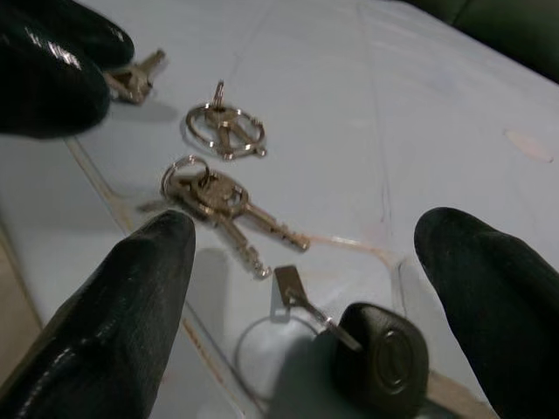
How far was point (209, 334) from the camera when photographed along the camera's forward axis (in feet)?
0.36

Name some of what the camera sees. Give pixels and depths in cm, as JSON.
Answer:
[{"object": "black car key", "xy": [379, 358], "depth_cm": 10.8}]

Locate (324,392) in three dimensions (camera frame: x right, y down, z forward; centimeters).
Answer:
(1.5, 5.8, 10.9)

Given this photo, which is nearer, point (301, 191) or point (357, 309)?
point (357, 309)

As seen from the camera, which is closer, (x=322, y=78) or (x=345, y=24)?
(x=322, y=78)

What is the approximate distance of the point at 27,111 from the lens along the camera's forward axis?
0.08 meters

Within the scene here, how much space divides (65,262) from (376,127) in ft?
0.67

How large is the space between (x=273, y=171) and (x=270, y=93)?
75 mm

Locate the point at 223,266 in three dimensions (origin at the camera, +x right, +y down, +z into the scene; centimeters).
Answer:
(-1.9, 2.3, 12.8)

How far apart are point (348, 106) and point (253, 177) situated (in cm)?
12.3

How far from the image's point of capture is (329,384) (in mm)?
111

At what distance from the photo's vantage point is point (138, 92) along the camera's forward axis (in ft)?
0.59

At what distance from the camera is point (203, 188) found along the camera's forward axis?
0.480ft

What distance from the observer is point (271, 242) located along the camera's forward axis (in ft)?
0.47

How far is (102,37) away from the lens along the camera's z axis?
15.1 centimetres

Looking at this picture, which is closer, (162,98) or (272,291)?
(272,291)

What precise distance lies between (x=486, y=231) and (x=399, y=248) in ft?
0.29

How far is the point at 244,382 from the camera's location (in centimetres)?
10.4
